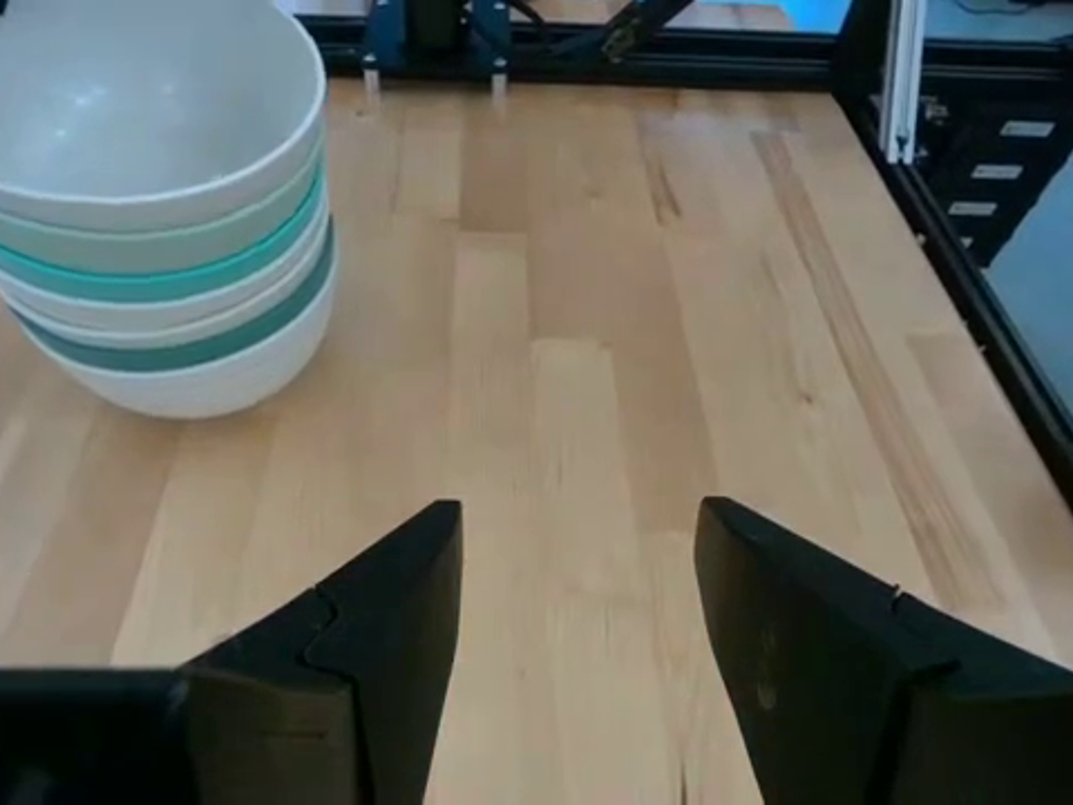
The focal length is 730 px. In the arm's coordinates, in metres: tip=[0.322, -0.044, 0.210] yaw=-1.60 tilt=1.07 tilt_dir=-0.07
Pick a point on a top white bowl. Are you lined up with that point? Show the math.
Top white bowl: pixel (112, 115)
Where the gripper would land, going straight down: below the picture
Error right in the picture ~ -0.191 m
Error up in the picture ~ 0.265 m
Picture right, in the arm's axes = (cos(yaw), sin(yaw)) = (cos(-1.60), sin(-1.60)) = (-0.029, -1.000)
Picture up, in the arm's axes = (-sin(yaw), cos(yaw)) = (1.000, -0.029)
Move = error right * picture right + error up * picture up = -0.191 * (-0.029, -1.000) + 0.265 * (1.000, -0.029) = (0.271, 0.183) m
Target = tip + move = (0.322, -0.044) + (0.271, 0.183) = (0.593, 0.139) m
Length of the move = sqrt(0.271**2 + 0.183**2) = 0.327 m
Lined up (within 0.02 m)? 0.327 >= 0.02, so no
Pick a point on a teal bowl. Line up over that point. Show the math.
Teal bowl: pixel (182, 282)
Where the gripper would land, going straight down: below the picture
Error right in the picture ~ -0.131 m
Error up in the picture ~ 0.158 m
Picture right, in the arm's axes = (cos(yaw), sin(yaw)) = (cos(-1.60), sin(-1.60)) = (-0.029, -1.000)
Picture up, in the arm's axes = (-sin(yaw), cos(yaw)) = (1.000, -0.029)
Move = error right * picture right + error up * picture up = -0.131 * (-0.029, -1.000) + 0.158 * (1.000, -0.029) = (0.162, 0.126) m
Target = tip + move = (0.322, -0.044) + (0.162, 0.126) = (0.484, 0.082) m
Length of the move = sqrt(0.162**2 + 0.126**2) = 0.205 m
Lined up before moving (within 0.02 m)? 0.205 >= 0.02, so no
